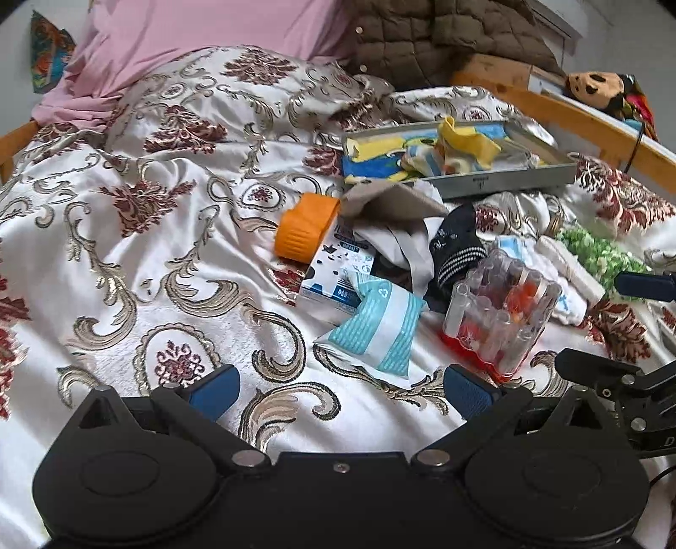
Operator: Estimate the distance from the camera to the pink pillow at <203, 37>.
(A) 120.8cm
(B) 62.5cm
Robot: B
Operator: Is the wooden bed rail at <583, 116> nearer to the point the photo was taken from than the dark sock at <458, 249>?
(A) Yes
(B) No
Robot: B
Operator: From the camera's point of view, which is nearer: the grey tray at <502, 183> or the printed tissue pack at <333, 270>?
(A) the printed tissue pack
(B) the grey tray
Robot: A
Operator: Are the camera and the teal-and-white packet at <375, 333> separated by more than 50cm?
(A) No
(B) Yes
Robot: A
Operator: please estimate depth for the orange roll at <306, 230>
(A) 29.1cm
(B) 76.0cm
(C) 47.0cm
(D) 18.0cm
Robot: A
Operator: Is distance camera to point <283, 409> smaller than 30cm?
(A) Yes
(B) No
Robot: A
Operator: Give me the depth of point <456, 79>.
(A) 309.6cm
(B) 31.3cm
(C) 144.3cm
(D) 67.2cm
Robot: D
